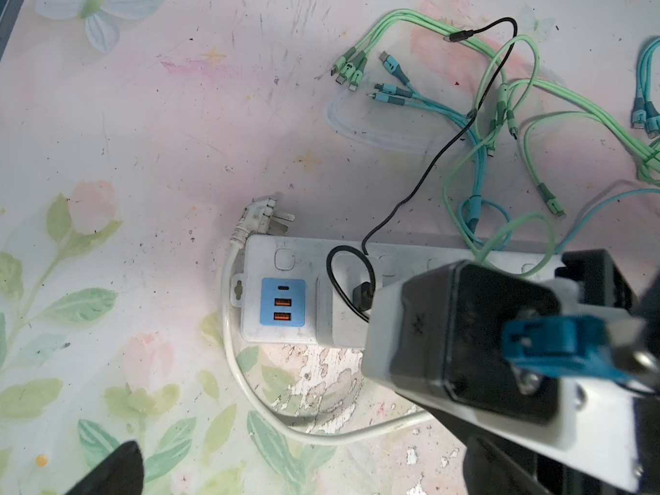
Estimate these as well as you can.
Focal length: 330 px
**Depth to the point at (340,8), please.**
Maybe 36.5 cm.

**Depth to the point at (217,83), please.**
Maybe 31.6 cm.

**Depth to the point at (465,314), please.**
Maybe 7.7 cm.

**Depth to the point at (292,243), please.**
Maybe 26.0 cm.

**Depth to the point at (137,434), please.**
Maybe 23.1 cm.

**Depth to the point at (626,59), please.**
Maybe 42.7 cm.

